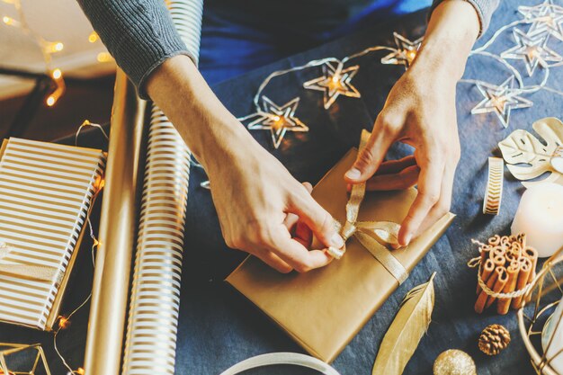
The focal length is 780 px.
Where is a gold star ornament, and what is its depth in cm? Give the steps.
Position in the image: (277, 120)
Edges: (250, 122), (306, 125)
Size in pixels = sqrt((306 - 250)^2 + (125 - 122)^2) = 56 px
Physical size: about 6.6 cm
Depth = focal length * physical size / size in pixels = 780 * 6.6 / 56 = 91.9 cm
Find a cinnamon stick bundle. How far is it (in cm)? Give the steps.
Position in the image: (504, 272)
Edges: (481, 312), (517, 235)
Size in pixels = sqrt((517 - 481)^2 + (312 - 235)^2) = 85 px
Physical size: about 8.3 cm
Depth = focal length * physical size / size in pixels = 780 * 8.3 / 85 = 76.2 cm
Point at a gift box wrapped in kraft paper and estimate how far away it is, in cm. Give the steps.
Position in the image: (345, 277)
Edges: (282, 327), (415, 192)
Size in pixels = sqrt((415 - 282)^2 + (327 - 192)^2) = 190 px
Physical size: about 19.5 cm
Depth = focal length * physical size / size in pixels = 780 * 19.5 / 190 = 80.1 cm
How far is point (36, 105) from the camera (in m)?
1.077
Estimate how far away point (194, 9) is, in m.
0.957
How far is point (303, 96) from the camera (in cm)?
93.5
